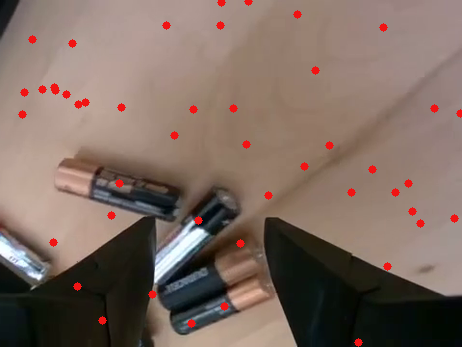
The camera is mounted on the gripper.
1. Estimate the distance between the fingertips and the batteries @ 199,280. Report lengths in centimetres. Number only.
2.8
